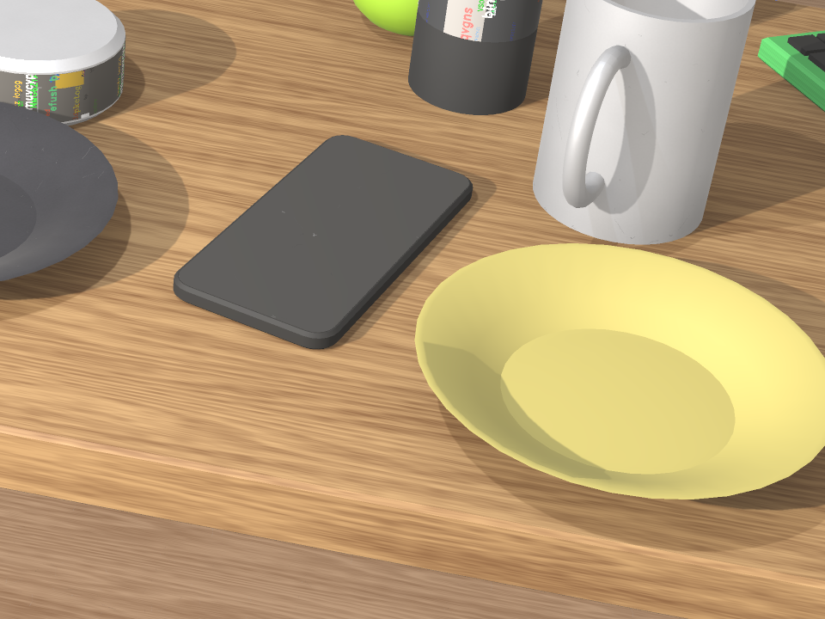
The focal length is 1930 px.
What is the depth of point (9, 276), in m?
0.75
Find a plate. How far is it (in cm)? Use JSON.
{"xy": [624, 370], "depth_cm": 77.8}
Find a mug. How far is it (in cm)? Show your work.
Position in the image: (638, 114)
Endpoints: (549, 96), (723, 128)
Size in the image = sqrt((723 - 549)^2 + (128 - 96)^2) = 177 px
Physical size: about 7.8 cm
Depth = focal length * physical size / size in the image = 1930 * 7.8 / 177 = 85.1 cm
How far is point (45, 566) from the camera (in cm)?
201.7
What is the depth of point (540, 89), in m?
0.98
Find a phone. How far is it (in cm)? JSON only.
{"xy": [324, 242], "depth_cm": 82.1}
